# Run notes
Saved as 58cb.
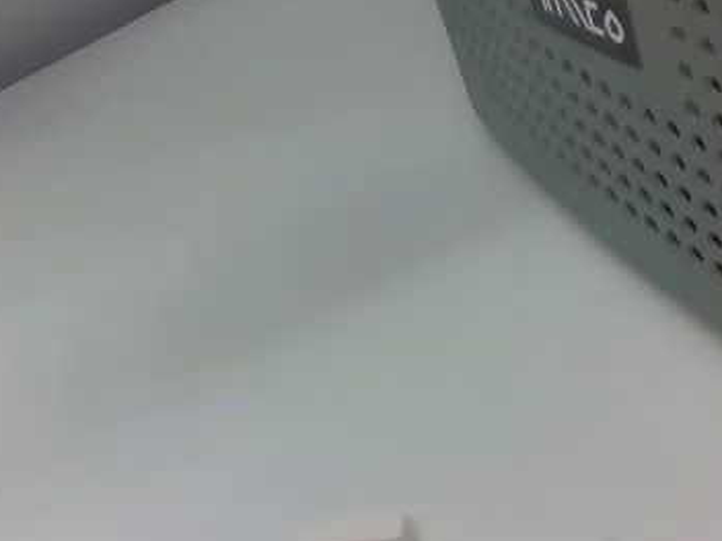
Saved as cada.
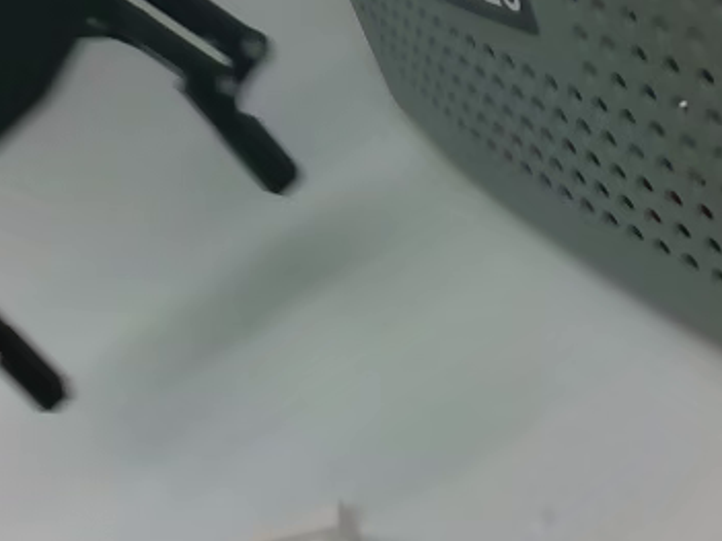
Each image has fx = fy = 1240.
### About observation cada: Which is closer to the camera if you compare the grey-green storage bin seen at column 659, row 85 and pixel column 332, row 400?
the grey-green storage bin seen at column 659, row 85

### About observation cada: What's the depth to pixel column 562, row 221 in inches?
~15.1 inches

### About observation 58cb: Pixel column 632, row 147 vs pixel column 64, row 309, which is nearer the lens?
pixel column 632, row 147

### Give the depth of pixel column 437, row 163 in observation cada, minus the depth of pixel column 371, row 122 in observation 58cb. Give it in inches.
-2.9 inches

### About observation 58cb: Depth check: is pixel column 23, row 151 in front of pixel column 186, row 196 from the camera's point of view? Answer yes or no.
no

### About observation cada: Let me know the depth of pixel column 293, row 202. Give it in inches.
~19.1 inches

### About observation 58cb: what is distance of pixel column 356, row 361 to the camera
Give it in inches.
~16.6 inches

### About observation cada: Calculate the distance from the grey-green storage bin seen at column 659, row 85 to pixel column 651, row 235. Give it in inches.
~2.3 inches

